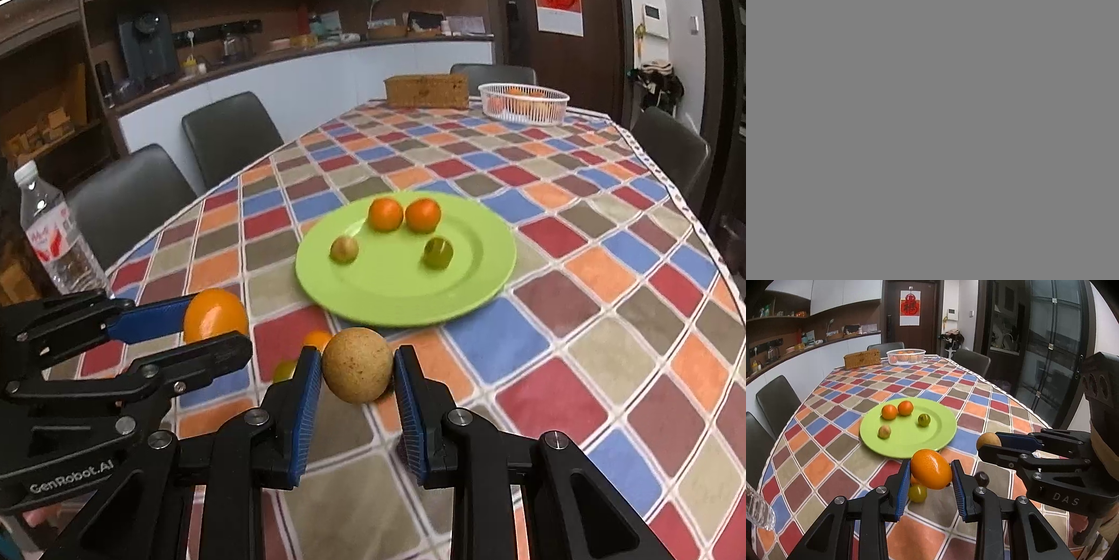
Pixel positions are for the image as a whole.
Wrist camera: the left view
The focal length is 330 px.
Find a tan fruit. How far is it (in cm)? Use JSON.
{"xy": [357, 364], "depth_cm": 10.8}
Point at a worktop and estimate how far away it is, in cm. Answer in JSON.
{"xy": [591, 303], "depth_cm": 24.4}
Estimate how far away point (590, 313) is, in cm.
23.6
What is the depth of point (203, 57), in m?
1.320
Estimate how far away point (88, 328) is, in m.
0.119
